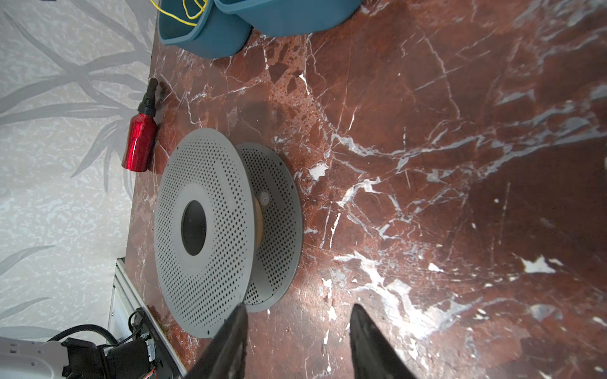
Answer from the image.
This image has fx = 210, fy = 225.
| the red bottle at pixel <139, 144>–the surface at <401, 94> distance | 507 millimetres. |
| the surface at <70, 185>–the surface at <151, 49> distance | 383 millimetres. |
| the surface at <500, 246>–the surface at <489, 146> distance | 58 millimetres. |
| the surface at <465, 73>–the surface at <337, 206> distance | 129 millimetres. |
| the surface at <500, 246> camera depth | 130 millimetres. |
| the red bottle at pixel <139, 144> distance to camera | 456 millimetres. |
